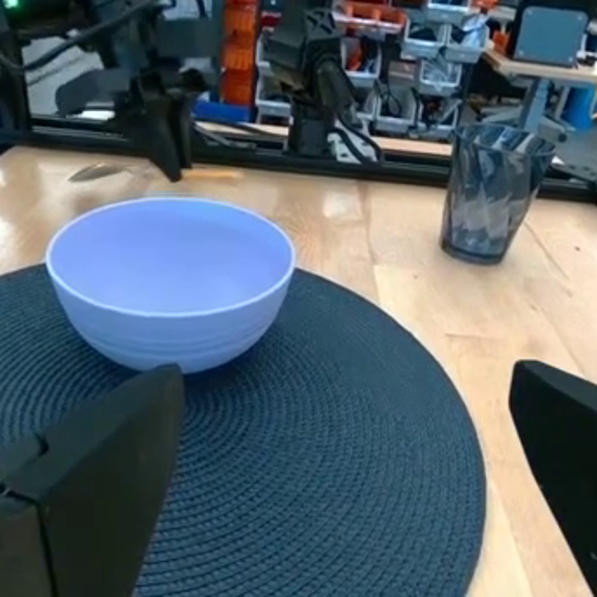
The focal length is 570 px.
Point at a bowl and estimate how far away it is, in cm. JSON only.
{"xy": [170, 266], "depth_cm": 40.8}
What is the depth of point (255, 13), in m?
2.37
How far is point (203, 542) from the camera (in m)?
0.26
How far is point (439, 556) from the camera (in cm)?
26.7
